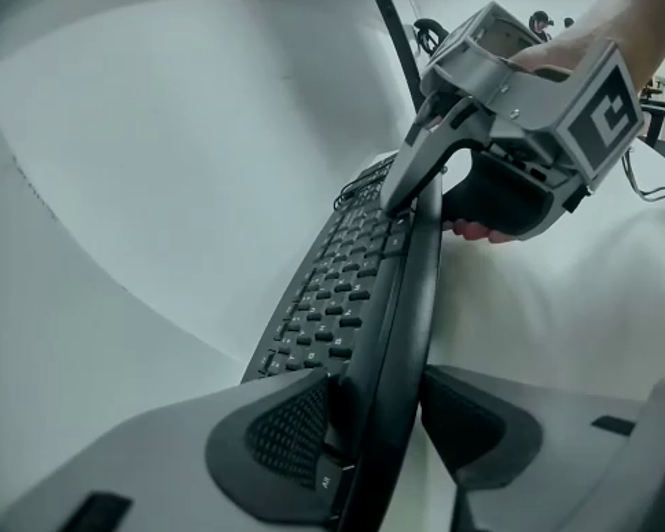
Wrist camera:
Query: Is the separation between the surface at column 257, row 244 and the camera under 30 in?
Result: Yes.
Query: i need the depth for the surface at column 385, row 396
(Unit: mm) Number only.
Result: 94
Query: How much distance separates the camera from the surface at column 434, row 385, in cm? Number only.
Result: 8.5
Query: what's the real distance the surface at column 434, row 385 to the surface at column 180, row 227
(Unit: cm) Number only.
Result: 42.5
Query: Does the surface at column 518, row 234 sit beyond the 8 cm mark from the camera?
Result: Yes.
